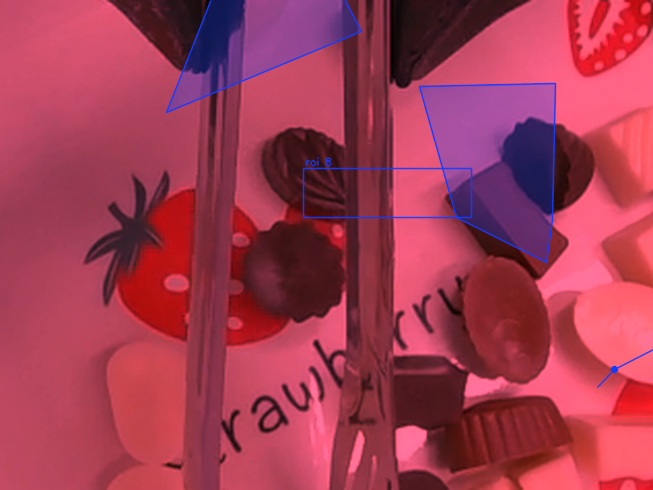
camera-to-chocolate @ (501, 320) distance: 9.7 in
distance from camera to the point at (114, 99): 10.0 in
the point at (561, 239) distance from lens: 9.8 in
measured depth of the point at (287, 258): 9.2 in
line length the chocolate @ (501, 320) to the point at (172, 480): 4.2 in
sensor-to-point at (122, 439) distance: 9.5 in
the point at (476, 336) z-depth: 9.7 in
